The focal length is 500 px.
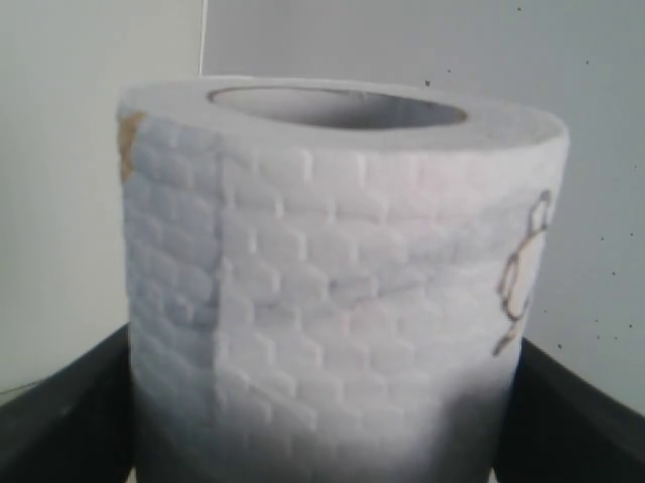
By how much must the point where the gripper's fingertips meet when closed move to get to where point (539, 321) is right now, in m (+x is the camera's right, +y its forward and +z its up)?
(0.206, 0.350, -0.063)

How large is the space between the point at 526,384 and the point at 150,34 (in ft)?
2.330

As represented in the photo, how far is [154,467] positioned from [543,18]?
0.460 meters

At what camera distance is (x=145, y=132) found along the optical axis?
0.064 m

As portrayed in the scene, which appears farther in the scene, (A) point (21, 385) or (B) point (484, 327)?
(A) point (21, 385)

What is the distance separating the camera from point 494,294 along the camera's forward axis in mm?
70

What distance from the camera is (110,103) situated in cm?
67.8

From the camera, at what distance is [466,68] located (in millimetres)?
483

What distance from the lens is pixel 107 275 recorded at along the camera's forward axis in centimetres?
81.4

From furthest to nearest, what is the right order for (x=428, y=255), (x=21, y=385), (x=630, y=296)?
1. (x=21, y=385)
2. (x=630, y=296)
3. (x=428, y=255)

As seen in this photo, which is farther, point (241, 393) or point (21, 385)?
point (21, 385)

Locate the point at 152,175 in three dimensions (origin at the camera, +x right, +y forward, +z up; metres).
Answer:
(-0.022, 0.065, 0.006)

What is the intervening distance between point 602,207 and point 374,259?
423mm

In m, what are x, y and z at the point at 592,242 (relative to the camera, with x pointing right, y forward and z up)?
(0.231, 0.427, -0.018)

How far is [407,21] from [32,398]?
0.520 meters

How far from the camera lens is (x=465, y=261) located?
0.065 meters

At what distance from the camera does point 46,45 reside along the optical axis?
58.8 cm

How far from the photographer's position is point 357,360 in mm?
66

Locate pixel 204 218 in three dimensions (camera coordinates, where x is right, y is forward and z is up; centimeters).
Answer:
(-1.5, 6.2, 0.0)

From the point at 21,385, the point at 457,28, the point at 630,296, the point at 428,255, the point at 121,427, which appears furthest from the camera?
the point at 21,385

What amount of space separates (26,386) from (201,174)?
2.851 ft

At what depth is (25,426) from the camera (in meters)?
0.066

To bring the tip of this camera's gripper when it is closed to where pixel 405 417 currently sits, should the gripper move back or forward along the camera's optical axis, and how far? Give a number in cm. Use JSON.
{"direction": "back", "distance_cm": 5.0}

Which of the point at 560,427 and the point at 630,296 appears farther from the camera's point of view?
the point at 630,296

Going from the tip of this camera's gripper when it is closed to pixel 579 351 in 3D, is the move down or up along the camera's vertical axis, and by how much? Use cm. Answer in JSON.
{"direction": "down", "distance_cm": 8.5}

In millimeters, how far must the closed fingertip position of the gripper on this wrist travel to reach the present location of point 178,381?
52

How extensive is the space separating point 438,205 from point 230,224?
0.084 ft
